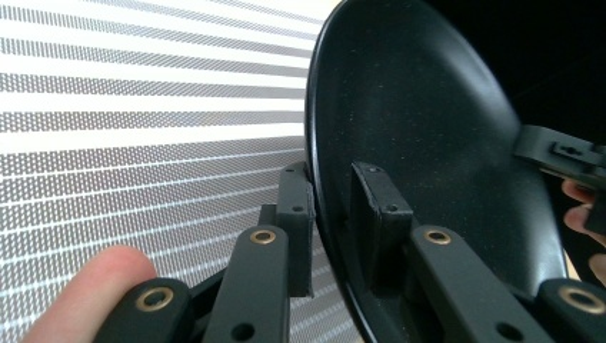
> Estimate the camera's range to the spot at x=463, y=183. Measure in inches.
About 7.5 inches.
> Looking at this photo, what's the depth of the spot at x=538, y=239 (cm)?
About 19.9 centimeters.
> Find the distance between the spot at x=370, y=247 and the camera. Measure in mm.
About 79 millimeters.
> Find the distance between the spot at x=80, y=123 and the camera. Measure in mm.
About 172 millimeters.
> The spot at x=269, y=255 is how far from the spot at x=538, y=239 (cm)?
About 21.0 centimeters.
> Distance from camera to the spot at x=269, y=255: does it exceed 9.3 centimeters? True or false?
False.
